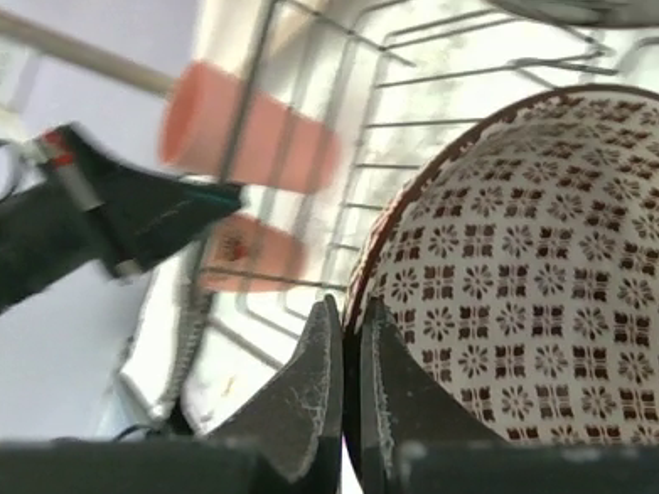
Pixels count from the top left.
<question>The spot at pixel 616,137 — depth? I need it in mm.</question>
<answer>169</answer>
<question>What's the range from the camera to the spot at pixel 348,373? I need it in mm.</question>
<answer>103</answer>
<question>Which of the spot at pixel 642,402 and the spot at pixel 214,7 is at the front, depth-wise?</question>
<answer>spot at pixel 642,402</answer>
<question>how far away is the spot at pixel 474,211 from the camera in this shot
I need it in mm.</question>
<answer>177</answer>
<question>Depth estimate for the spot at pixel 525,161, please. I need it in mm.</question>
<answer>173</answer>
